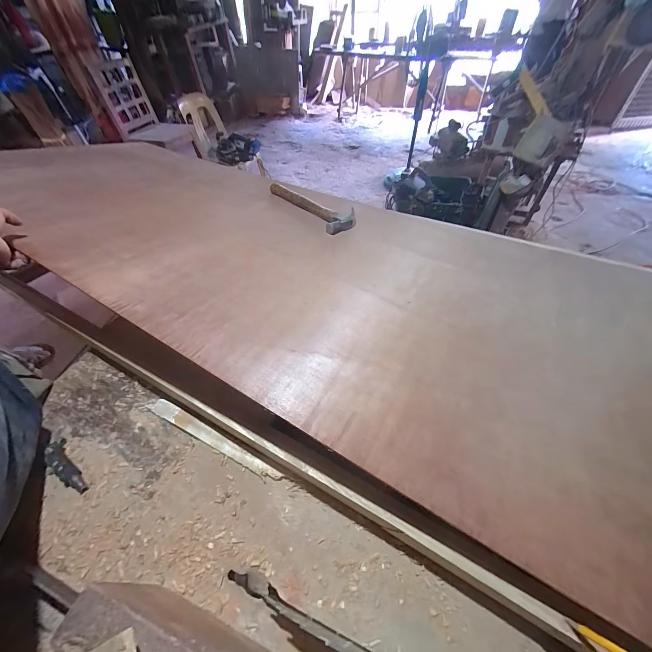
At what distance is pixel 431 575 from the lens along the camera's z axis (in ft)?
1.227

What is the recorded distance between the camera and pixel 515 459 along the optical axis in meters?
0.377

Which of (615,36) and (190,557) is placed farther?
(615,36)

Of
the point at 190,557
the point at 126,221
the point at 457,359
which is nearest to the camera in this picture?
the point at 190,557

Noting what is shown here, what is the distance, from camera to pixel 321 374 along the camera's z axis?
44.7 centimetres

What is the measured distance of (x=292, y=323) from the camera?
1.685 ft

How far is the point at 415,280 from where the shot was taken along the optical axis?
0.647 metres

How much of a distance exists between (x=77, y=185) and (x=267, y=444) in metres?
1.001

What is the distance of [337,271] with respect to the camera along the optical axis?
25.33 inches

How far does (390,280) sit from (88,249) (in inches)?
24.69

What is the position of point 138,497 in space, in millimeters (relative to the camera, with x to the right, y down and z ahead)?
(-285, 261, 444)

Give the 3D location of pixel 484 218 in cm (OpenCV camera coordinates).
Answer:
(102.9, -70.1, 189.5)

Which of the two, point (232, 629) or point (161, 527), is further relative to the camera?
point (161, 527)

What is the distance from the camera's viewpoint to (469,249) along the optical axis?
0.729 m

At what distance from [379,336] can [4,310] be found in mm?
2531

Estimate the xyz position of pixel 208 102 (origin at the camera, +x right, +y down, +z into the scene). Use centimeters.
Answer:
(-91.1, -172.8, 225.5)

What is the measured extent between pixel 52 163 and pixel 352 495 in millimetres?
1373

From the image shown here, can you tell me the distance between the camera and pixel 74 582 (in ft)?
1.242

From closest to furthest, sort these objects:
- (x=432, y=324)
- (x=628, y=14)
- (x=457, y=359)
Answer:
(x=457, y=359), (x=432, y=324), (x=628, y=14)

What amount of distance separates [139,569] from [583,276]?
0.969 m

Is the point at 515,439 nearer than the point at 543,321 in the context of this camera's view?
Yes

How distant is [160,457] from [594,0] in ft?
6.822

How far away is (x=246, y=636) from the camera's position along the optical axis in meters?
0.343
